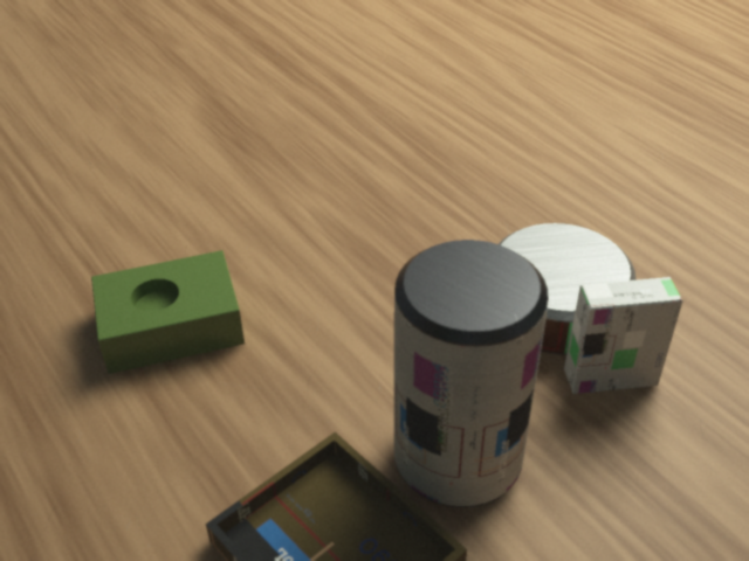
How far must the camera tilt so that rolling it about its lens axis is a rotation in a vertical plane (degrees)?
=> 42
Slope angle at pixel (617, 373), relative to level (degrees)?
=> 90
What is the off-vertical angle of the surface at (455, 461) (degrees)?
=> 0
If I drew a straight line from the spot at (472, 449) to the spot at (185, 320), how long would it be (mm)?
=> 186
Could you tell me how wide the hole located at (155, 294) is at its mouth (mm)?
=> 28
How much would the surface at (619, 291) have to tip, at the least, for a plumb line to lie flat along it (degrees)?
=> 90
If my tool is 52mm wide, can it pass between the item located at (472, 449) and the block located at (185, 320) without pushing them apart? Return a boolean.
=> True
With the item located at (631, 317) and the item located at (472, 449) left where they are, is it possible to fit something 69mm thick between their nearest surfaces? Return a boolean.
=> False
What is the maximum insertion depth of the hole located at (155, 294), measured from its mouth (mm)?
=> 10
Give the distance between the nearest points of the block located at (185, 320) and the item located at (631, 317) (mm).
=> 184
